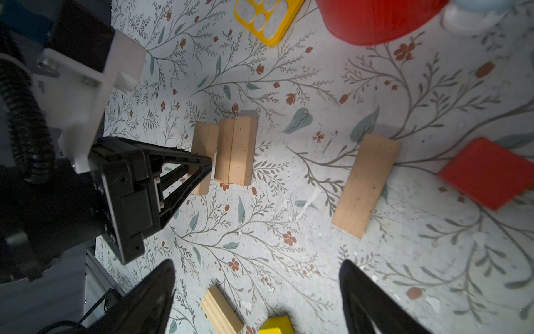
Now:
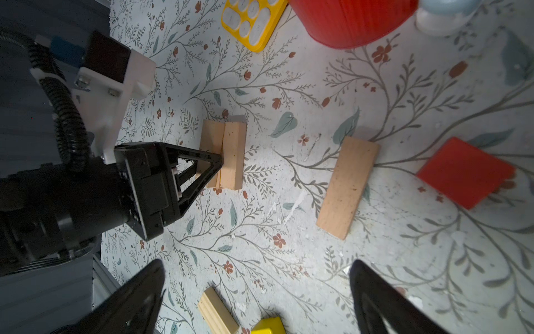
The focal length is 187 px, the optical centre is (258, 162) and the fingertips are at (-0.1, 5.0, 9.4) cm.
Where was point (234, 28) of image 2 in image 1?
[248, 21]
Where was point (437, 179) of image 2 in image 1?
[459, 179]
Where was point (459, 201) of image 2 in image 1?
[483, 202]
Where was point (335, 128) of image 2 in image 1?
[352, 125]
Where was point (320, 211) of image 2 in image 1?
[336, 210]
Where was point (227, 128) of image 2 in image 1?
[237, 123]
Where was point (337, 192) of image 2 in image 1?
[356, 190]
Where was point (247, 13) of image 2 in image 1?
[263, 6]
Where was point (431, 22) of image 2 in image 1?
[459, 21]
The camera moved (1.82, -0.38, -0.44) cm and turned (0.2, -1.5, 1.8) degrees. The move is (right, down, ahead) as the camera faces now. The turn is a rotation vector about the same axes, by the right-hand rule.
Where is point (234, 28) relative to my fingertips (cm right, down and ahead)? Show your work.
Match in image 1: (248, 21)
Lens distortion: small
Corrected for the turn = (248, 21) rotated by (-0.2, 1.5, -1.8) degrees = (249, 23)
Disparity in x = 249 - 234 = 15 px
Pixels from centre = 249 - 258 = -9 px
Depth = (focal length * move right - pixels from centre * move ahead) / disparity = (187 * 1.82 - (-9) * (-0.44)) / 15 = (340.34 - 3.96) / 15 = 336.38 / 15 = 22.4 cm
Right of the camera: about -2.8 cm
Down from the camera: about -15.1 cm
Offset = (right, down, depth) - fingertips = (-2.8, -15.1, 22.4) - (-0.1, 5.0, 9.4) = (-2.7, -20.1, 13.0) cm
Between the fingers? no
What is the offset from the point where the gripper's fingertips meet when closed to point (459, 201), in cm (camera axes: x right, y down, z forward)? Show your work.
Match in image 1: (483, 202)
Lens distortion: small
Corrected for the turn = (483, 202) rotated by (-0.2, 1.5, -1.8) degrees = (497, 197)
Disparity in x = 497 - 459 = 38 px
Pixels from centre = 497 - 258 = 239 px
Depth = (focal length * move right - pixels from centre * move ahead) / disparity = (187 * 1.82 - 239 * (-0.44)) / 38 = (340.34 - (-105.16)) / 38 = 445.5 / 38 = 11.7 cm
Right of the camera: about 12.7 cm
Down from the camera: about 2.3 cm
Offset = (right, down, depth) - fingertips = (12.7, 2.3, 11.7) - (-0.1, 5.0, 9.4) = (12.8, -2.7, 2.3) cm
Between the fingers? no
